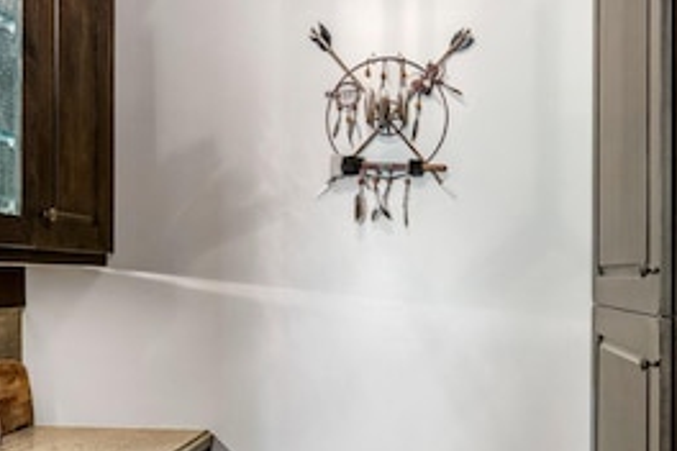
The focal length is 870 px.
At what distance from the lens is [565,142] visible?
2.61 meters

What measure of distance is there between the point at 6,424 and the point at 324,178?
1.21 metres

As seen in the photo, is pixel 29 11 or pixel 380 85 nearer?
pixel 29 11

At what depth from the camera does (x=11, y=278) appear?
108 inches

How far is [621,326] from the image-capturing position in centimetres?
211

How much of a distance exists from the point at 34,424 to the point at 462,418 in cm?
136

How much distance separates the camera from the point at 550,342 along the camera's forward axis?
2.58 meters

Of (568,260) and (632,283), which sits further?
(568,260)

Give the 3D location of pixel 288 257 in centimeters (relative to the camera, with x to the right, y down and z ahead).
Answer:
(-15, 10, 271)

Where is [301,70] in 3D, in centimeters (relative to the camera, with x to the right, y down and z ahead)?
(-11, -48, 274)

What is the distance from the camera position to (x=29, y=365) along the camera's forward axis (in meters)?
2.79

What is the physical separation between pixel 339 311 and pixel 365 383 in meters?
0.24

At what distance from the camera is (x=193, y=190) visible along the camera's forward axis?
277cm

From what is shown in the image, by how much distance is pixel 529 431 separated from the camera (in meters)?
2.58

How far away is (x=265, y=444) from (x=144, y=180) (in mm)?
922

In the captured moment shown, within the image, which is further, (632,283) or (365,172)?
(365,172)

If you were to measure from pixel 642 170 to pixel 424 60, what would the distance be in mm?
961

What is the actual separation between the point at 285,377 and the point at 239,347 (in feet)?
0.58

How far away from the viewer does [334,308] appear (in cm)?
268

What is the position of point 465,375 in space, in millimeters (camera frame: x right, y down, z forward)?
(386, 458, 2608)

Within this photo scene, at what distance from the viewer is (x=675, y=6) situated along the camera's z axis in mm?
1663
